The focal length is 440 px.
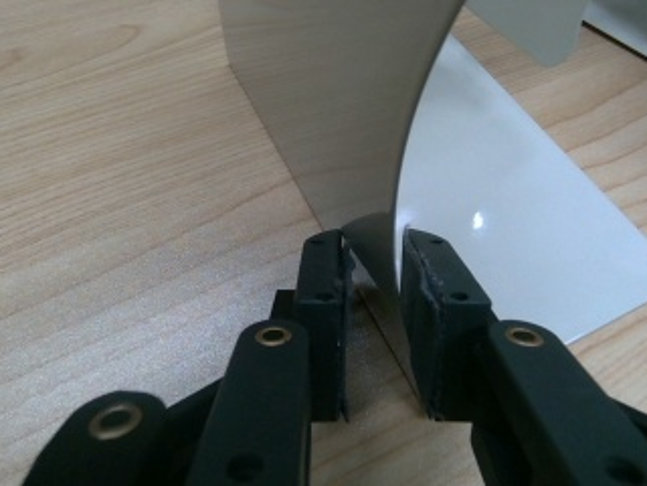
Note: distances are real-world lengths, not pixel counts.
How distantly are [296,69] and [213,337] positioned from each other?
0.065m

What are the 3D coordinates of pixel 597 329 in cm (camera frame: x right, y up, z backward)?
(7.1, -2.2, -11.2)

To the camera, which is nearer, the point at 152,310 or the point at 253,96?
the point at 152,310

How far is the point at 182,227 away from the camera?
124 millimetres

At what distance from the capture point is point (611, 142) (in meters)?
0.148

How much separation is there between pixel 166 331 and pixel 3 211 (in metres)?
0.062

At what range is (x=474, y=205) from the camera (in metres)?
0.123

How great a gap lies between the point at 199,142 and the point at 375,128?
85 mm

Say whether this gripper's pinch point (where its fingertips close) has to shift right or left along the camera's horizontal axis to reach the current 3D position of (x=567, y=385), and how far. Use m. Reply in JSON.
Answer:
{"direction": "right", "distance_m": 0.020}

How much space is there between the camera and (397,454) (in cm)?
9.6

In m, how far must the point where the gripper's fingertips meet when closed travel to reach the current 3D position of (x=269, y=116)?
0.056

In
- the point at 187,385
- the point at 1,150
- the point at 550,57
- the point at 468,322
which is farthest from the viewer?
the point at 550,57

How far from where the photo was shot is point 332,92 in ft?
0.265

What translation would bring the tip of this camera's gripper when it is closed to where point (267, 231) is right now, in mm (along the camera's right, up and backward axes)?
(-27, 11, -11)

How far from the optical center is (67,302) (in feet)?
0.363

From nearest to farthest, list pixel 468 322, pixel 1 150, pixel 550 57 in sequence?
pixel 468 322 < pixel 1 150 < pixel 550 57

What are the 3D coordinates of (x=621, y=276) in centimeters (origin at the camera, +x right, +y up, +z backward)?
(8.3, -0.9, -12.0)

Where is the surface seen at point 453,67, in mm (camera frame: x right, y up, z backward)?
(49, 66, -164)

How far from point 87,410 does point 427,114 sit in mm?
131

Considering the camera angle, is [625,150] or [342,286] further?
[625,150]

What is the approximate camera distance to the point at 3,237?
0.392 feet

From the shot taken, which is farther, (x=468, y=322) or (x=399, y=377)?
(x=399, y=377)

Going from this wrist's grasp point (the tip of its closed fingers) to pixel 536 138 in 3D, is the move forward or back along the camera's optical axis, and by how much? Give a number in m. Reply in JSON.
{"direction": "forward", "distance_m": 0.033}

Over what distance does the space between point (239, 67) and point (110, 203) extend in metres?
0.059

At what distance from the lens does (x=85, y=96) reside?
149 millimetres

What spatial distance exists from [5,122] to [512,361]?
162mm

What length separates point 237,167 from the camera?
13.6cm
